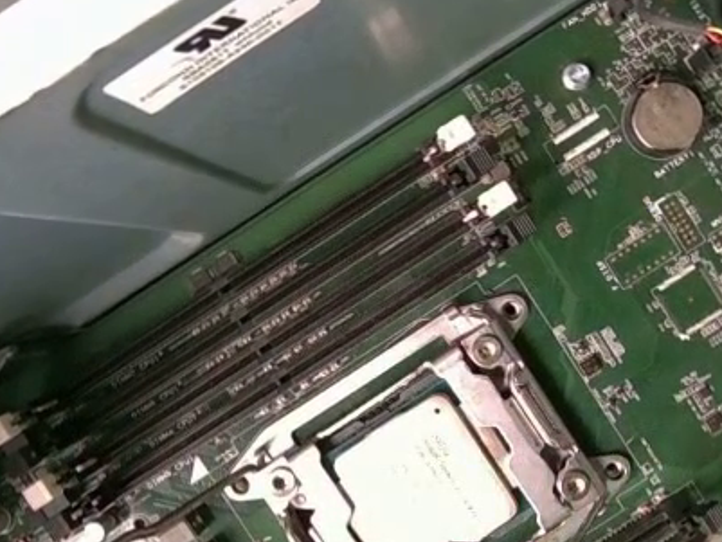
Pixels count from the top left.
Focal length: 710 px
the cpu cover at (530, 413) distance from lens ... 0.197m
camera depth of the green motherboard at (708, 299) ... 0.197m
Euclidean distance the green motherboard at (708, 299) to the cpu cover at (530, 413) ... 0.062m
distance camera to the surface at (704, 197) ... 0.196m
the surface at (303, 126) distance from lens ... 0.161m
